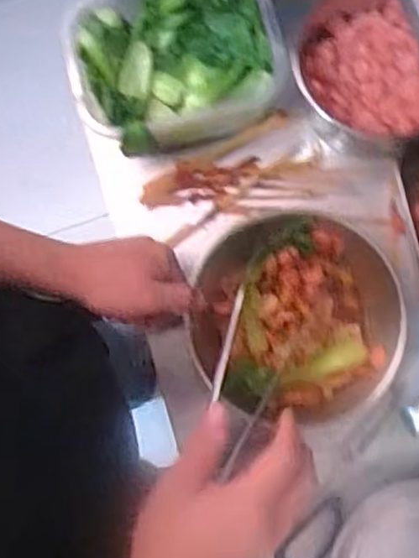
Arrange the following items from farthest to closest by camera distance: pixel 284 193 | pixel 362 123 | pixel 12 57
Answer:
pixel 12 57 > pixel 284 193 > pixel 362 123

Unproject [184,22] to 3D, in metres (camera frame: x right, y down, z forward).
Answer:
(-0.025, -0.245, 0.597)

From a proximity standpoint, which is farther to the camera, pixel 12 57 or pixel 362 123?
pixel 12 57

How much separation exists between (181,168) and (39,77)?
1.16 m

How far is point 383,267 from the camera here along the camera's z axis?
0.60 m

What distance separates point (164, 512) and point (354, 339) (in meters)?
0.24

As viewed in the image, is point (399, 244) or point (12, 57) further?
point (12, 57)

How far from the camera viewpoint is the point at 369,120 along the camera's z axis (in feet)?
1.92

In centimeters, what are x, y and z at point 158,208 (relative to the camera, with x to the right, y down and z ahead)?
(-5.0, -7.3, 65.5)

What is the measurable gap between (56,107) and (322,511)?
4.403 ft

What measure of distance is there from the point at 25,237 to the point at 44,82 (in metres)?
1.27

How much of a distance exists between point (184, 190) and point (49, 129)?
1145 mm

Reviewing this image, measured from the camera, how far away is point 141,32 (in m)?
0.61

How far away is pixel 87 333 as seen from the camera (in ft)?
1.72

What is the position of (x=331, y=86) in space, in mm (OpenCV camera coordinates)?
(115, -183, 589)

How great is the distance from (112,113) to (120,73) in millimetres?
39

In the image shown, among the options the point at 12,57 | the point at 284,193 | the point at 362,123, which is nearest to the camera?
the point at 362,123

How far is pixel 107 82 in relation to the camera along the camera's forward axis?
0.60 m

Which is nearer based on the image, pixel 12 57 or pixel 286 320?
pixel 286 320

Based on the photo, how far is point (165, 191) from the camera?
25.78 inches

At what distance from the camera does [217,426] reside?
45.8 centimetres

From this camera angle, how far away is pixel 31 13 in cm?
160.6

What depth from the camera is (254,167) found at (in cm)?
64.0
